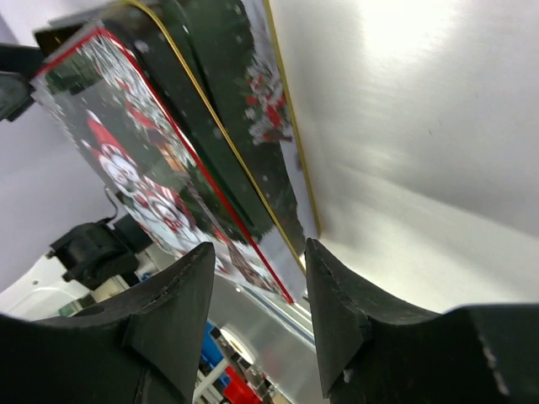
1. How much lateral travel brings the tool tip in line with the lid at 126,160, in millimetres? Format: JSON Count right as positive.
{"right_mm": -81}
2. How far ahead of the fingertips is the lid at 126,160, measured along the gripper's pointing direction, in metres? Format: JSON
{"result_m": 0.067}
